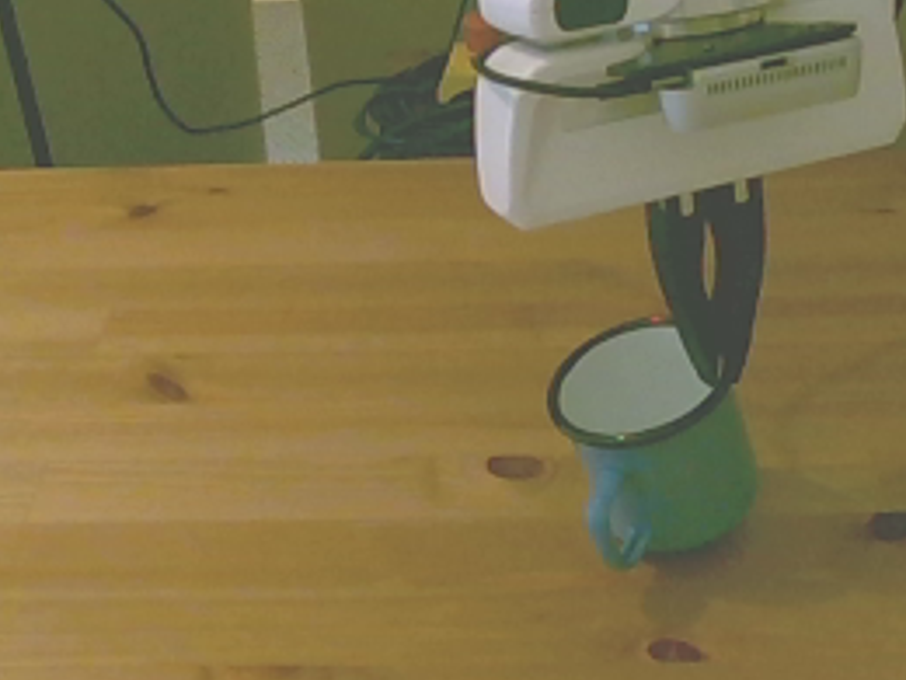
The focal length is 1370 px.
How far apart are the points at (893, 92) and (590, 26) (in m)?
0.161
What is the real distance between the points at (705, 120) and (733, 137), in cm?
1.6
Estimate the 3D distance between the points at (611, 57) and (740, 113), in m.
0.072
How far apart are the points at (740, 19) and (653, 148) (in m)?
0.065
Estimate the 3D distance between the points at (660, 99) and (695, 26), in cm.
3.5
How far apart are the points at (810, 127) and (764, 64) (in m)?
0.037
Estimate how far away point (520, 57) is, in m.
0.555
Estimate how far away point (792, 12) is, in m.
0.591
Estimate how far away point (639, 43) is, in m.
0.561
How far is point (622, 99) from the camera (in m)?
0.579
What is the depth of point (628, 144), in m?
0.583
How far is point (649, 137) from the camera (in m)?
0.585
